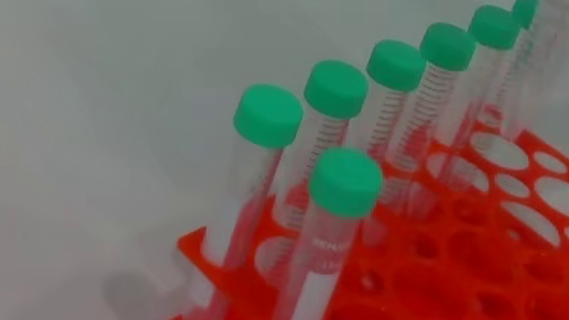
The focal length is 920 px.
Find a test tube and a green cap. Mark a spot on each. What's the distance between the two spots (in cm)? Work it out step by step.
Test tube: pixel (269, 112), depth ≈ 28.4 cm
Green cap: pixel (346, 181), depth ≈ 26.5 cm
Difference across the image ≈ 2.9 cm
Depth difference = 28.4 − 26.5 = 1.9 cm
Total distance = √(difference across the image² + depth difference²) = √(2.9² + 1.9²) = 3.5 cm
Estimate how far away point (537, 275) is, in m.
0.392
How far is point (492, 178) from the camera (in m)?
0.427
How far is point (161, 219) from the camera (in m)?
0.400
